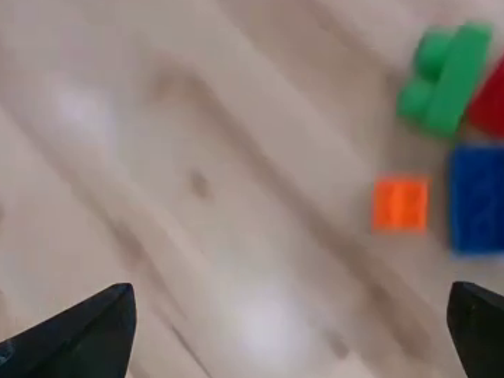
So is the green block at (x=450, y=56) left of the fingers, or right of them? right
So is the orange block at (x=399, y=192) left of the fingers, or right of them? right
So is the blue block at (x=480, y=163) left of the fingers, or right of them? right
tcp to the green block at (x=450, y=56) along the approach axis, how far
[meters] approximately 0.187m
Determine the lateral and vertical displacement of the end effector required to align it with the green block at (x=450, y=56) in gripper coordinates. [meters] right 0.100m, then up 0.057m
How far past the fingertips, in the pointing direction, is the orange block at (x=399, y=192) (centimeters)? approximately 17.1cm
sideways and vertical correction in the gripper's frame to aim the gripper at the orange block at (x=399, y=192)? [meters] right 0.074m, then down 0.021m
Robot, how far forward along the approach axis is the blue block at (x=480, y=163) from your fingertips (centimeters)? approximately 16.7cm
